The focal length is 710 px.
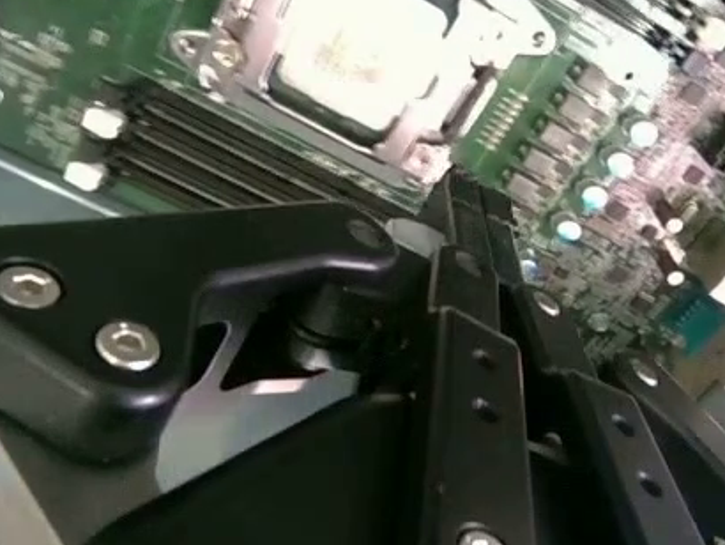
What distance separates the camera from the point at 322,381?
0.111m

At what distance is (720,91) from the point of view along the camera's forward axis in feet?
0.711

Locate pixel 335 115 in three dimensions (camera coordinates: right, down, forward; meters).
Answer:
(-0.009, -0.050, 0.226)

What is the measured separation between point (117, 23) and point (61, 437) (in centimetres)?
18.1

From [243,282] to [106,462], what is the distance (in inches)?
1.11

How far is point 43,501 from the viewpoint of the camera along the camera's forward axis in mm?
67

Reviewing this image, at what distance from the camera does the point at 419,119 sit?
0.727 ft

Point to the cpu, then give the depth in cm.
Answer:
(352, 39), 20.9 cm

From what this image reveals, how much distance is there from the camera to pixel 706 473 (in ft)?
0.317

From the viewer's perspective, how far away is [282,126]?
0.232 metres

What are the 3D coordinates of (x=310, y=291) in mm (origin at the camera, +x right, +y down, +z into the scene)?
(-8, 3, 106)

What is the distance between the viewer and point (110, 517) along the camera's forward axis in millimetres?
68

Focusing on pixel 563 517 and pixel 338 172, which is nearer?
pixel 563 517

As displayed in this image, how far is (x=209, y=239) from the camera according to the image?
0.094 m

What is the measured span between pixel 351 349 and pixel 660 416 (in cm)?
4.8

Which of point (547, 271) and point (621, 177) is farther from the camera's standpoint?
point (547, 271)

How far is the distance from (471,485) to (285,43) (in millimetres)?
172
